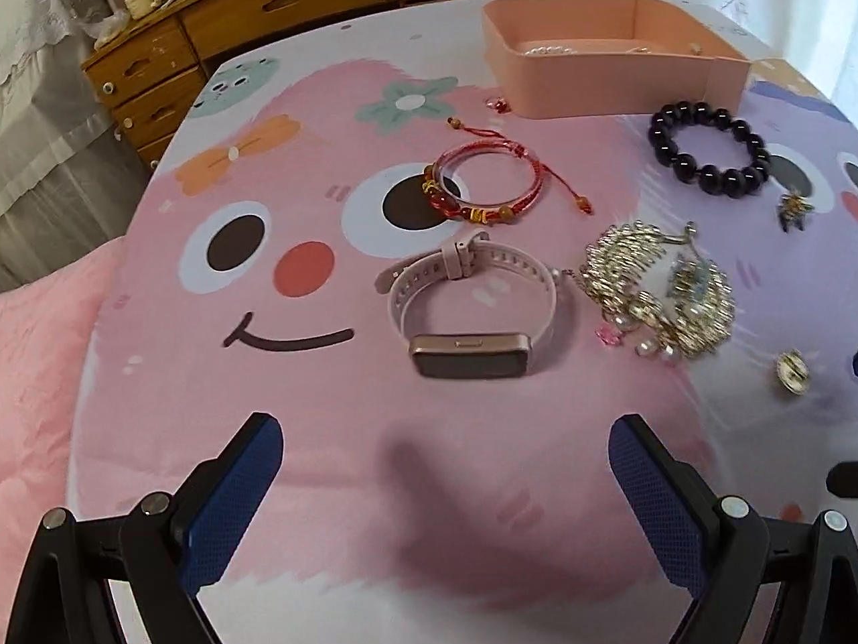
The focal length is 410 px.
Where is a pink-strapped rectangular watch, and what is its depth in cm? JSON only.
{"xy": [441, 356], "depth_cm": 14.3}
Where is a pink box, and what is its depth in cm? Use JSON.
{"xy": [571, 72], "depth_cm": 20.7}
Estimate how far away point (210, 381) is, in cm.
17.2
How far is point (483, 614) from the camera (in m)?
0.112
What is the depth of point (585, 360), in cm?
15.4
